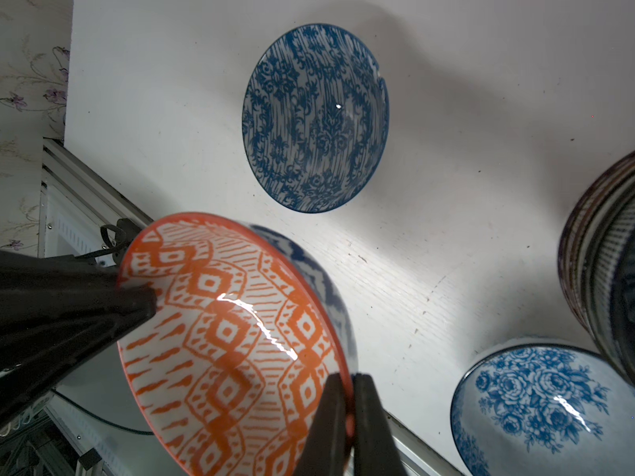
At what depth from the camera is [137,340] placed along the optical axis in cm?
13.1

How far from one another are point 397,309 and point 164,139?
0.316 meters

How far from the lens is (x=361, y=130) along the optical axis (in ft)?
0.696

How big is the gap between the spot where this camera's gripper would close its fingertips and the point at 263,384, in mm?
61

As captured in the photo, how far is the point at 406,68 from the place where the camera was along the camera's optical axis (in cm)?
19.9

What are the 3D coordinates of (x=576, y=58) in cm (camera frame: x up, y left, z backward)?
(10.6, -16.4, -15.3)

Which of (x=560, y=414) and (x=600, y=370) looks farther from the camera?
(x=560, y=414)

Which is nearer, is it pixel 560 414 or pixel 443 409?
pixel 560 414

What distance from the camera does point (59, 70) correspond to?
0.429 meters

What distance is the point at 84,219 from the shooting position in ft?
1.427

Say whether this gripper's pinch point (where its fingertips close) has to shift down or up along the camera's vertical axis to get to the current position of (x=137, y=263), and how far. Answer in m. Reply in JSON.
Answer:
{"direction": "up", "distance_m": 0.040}

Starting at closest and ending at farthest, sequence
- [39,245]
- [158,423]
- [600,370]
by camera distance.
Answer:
[158,423], [600,370], [39,245]

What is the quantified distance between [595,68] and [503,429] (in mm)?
244

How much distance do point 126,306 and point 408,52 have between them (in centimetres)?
23.0

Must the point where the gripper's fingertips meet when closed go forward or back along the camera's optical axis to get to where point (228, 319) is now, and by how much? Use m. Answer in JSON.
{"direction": "forward", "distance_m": 0.051}

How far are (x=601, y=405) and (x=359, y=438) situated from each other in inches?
8.41

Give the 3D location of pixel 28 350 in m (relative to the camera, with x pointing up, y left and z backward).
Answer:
(-0.034, 0.091, -0.095)

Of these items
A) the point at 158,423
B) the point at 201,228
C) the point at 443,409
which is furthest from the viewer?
the point at 443,409

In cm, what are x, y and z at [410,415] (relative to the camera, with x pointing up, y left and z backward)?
(-15.8, -9.0, -24.8)

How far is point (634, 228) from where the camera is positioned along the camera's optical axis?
0.082 m

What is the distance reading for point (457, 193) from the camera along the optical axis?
197 mm

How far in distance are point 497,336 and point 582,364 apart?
0.051 metres

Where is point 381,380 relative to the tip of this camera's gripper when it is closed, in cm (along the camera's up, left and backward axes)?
(-8.0, -5.3, -16.2)

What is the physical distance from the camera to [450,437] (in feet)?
0.767

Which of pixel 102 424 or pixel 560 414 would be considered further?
pixel 102 424

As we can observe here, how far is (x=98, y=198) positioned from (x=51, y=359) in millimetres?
384

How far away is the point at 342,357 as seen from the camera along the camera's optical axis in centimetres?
7.9
